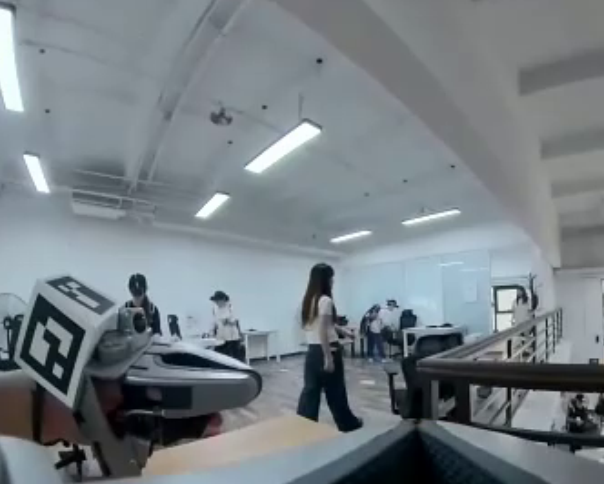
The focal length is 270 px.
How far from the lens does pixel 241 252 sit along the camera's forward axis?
20.962ft

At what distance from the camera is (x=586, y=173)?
2.877 meters

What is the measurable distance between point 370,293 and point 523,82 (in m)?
4.801

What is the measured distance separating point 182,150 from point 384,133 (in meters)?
2.961

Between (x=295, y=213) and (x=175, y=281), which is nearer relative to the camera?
(x=175, y=281)

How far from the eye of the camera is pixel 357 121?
3.434m

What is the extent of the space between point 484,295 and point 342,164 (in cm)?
340.7

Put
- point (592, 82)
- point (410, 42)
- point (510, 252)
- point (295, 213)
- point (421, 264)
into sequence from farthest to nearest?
point (295, 213) → point (421, 264) → point (510, 252) → point (592, 82) → point (410, 42)

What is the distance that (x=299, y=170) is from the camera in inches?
193.27

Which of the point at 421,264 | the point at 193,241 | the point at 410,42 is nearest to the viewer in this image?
the point at 410,42

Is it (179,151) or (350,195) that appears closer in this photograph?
(179,151)

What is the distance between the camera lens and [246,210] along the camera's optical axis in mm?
6274

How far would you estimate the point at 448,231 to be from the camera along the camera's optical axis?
4.876 metres

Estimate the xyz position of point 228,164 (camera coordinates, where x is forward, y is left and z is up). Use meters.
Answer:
(4.804, 1.231, 1.254)

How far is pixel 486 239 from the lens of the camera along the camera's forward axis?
14.067ft

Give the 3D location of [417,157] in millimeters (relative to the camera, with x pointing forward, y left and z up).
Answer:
(4006, -1692, 1381)

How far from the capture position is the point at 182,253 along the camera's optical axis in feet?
19.151

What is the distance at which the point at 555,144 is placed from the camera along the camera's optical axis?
8.842 ft

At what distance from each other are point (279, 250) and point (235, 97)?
4027 mm

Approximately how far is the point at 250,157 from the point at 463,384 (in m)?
4.454

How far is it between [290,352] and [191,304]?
7.895 feet

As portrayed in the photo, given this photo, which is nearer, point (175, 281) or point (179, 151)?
point (179, 151)

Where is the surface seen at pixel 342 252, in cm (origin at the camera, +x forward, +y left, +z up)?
(669.5, -96.2, -22.9)
